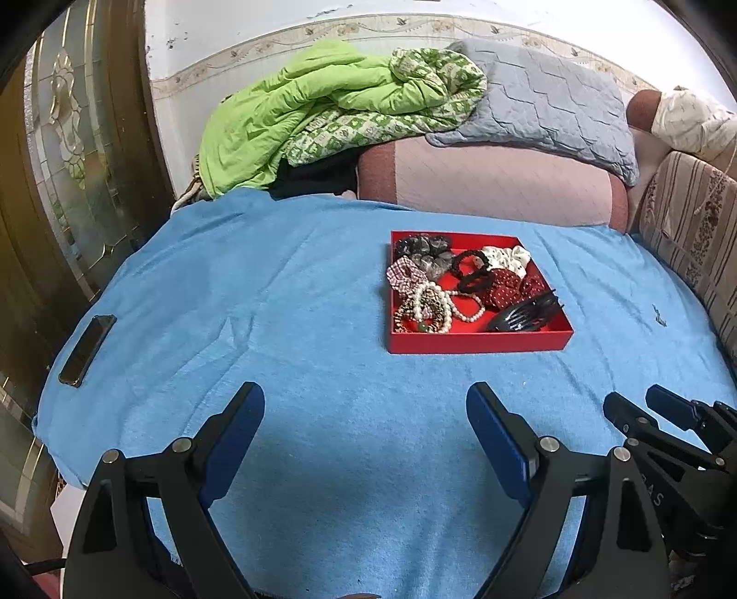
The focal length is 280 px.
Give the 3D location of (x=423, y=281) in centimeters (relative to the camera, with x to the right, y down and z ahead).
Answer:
(7.5, -3.6, 37.1)

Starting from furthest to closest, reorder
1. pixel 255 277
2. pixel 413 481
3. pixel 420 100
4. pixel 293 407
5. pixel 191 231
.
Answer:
pixel 191 231 > pixel 420 100 > pixel 255 277 > pixel 293 407 > pixel 413 481

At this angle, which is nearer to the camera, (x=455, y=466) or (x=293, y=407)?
(x=455, y=466)

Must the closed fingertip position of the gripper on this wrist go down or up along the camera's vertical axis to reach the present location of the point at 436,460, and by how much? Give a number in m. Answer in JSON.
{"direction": "down", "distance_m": 0.101}

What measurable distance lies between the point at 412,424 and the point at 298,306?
0.222 metres

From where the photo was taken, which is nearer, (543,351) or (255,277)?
(543,351)

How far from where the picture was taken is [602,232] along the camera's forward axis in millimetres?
549

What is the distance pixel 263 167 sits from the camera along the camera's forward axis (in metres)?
0.676

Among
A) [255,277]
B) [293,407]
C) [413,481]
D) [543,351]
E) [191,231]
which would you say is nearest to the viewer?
[413,481]

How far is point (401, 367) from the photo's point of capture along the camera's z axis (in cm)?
30.7

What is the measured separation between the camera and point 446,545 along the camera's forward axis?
0.161 meters

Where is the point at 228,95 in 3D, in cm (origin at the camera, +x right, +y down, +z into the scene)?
(-51.5, -79.3, 73.8)

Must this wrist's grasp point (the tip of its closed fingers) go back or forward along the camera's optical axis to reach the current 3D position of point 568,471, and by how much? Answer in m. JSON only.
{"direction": "back", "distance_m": 0.078}

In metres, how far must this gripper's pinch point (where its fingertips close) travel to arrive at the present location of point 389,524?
0.150

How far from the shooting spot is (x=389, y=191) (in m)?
0.655

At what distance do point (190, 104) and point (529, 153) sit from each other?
4.032 ft

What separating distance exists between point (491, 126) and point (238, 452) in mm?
730

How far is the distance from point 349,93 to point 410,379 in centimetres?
68.4

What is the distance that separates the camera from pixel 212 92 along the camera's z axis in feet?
2.394

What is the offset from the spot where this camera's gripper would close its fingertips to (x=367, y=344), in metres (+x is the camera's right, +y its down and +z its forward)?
(0.001, 0.008, 0.202)

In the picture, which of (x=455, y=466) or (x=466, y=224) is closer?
(x=455, y=466)

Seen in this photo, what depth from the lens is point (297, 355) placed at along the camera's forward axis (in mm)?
322

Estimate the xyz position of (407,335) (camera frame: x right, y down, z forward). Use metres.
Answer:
(0.044, 0.029, 0.302)

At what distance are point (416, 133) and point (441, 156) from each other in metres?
0.087

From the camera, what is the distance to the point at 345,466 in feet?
0.729

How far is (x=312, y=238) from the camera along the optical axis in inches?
20.87

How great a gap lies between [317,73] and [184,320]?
0.659 m
